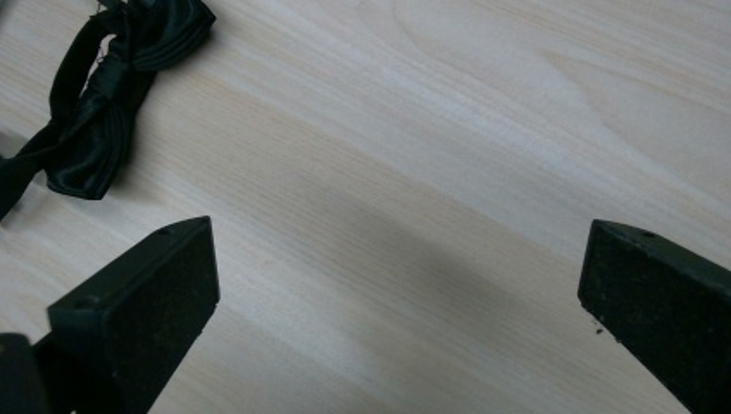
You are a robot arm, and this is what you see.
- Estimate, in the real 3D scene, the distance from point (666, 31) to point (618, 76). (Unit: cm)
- 2.5 cm
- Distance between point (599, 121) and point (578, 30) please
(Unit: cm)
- 3.8 cm
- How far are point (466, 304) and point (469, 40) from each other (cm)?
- 10.6 cm
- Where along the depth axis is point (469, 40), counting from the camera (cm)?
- 15.3 cm
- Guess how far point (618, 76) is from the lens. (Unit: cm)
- 14.4 cm
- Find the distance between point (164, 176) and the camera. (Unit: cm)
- 16.3 cm
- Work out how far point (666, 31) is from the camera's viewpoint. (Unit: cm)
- 14.4 cm
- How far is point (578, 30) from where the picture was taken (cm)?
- 14.8 cm
